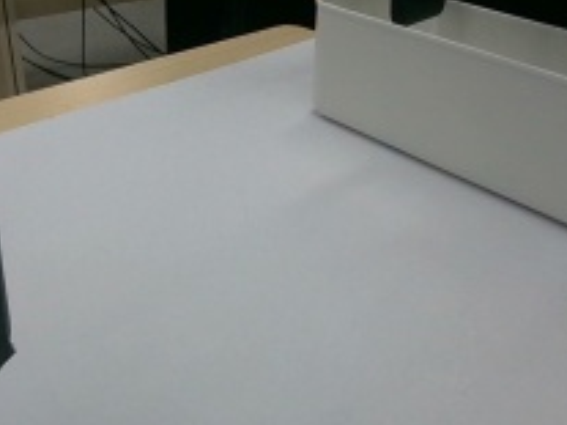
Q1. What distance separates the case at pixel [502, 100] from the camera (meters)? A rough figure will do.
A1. 0.38 meters

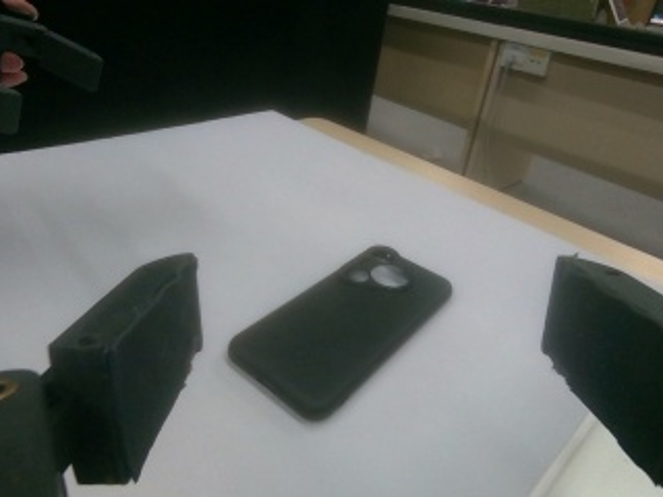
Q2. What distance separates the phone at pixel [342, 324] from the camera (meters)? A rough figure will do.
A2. 0.29 meters

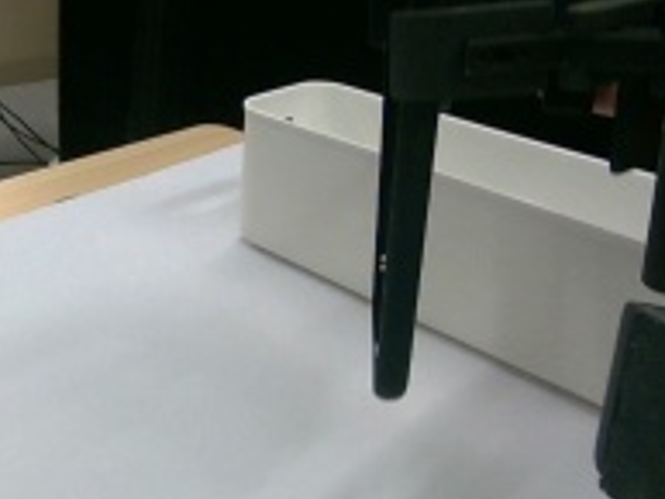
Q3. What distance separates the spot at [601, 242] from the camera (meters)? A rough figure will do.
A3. 0.38 meters

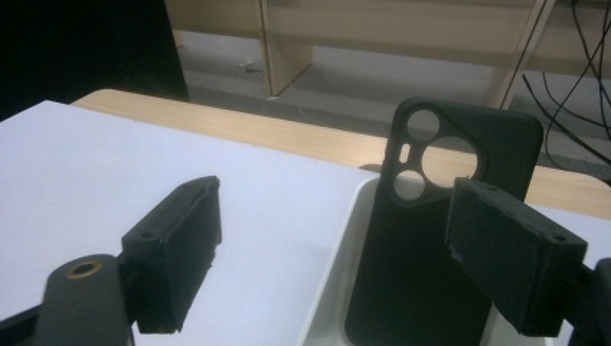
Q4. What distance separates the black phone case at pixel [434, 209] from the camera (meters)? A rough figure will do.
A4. 0.18 meters

